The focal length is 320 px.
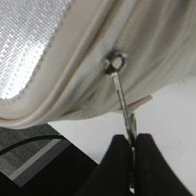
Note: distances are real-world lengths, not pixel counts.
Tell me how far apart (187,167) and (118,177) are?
6.72 inches

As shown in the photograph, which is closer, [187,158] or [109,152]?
[109,152]

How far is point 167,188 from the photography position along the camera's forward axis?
0.270ft

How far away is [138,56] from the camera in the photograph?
0.137m

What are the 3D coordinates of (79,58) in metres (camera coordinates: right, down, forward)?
(-0.007, -0.014, 0.120)

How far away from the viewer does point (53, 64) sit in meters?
0.123

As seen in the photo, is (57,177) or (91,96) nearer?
(91,96)

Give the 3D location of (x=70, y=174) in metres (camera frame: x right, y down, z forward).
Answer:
(-0.046, 0.128, 0.548)

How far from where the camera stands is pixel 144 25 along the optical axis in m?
0.123

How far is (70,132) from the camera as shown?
304 mm

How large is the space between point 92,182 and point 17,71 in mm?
64

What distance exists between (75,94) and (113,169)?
0.144 ft

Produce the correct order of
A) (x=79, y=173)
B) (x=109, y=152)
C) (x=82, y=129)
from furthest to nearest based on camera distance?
(x=79, y=173)
(x=82, y=129)
(x=109, y=152)

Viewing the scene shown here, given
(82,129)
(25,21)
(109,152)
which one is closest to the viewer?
(109,152)

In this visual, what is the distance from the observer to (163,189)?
0.268 feet

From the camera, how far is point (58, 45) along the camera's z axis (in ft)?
0.400

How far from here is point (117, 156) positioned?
10.2 centimetres

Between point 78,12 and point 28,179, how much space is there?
0.496 m

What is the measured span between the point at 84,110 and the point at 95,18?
0.047 meters

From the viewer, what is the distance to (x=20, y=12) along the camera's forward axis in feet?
0.431

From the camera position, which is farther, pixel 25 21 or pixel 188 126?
pixel 188 126

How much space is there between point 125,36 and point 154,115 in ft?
0.469

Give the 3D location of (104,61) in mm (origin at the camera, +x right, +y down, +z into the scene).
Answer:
(3, -14, 123)
